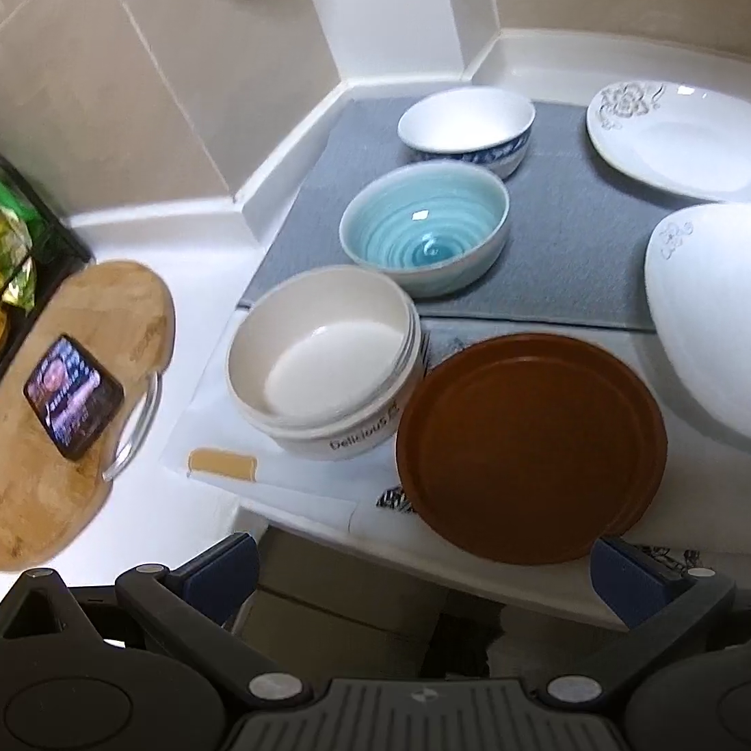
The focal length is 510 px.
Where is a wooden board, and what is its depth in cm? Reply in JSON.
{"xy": [31, 496], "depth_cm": 31.9}
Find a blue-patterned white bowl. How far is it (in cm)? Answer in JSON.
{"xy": [469, 130], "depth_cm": 41.8}
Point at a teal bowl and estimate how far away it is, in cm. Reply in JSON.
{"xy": [425, 230], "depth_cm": 37.9}
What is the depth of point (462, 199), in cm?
36.2
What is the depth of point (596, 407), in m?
0.279
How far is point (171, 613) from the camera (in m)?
0.075
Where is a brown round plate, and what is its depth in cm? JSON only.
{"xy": [530, 449], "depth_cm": 27.5}
